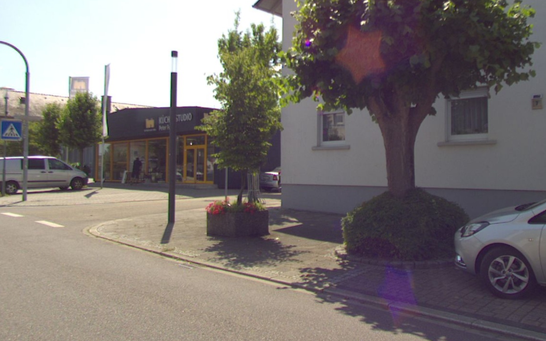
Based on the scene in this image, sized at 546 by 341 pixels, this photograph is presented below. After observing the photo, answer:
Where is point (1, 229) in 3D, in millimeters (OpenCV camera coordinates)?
(-6674, 1407, 12797)

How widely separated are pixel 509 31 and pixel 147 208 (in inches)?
573

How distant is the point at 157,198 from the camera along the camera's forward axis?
24.1 meters

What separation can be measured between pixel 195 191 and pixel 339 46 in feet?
63.7

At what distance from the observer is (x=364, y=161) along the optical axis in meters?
12.7

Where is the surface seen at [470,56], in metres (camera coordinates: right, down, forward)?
(3.26, -1.82, 7.58)

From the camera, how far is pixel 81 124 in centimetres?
2939

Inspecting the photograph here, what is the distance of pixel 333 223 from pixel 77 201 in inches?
591

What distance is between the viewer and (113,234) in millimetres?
11569

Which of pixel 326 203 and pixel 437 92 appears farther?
pixel 326 203

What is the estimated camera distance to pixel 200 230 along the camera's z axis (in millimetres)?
11894

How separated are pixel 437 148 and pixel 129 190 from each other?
75.6 feet

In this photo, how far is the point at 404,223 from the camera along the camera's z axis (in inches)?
293

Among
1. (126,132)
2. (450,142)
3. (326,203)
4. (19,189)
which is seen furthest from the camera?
(126,132)

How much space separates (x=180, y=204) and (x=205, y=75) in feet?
31.4

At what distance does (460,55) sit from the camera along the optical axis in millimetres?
8140

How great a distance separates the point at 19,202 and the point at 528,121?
72.4 ft

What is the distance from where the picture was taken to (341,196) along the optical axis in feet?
43.9

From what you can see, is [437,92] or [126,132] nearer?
[437,92]

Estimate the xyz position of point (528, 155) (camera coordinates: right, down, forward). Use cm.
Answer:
(535, -30, 956)

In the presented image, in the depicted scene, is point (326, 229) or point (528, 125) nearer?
point (528, 125)

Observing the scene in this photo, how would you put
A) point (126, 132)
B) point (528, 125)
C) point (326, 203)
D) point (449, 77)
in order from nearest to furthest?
point (449, 77) → point (528, 125) → point (326, 203) → point (126, 132)

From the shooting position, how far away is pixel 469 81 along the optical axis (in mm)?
7473
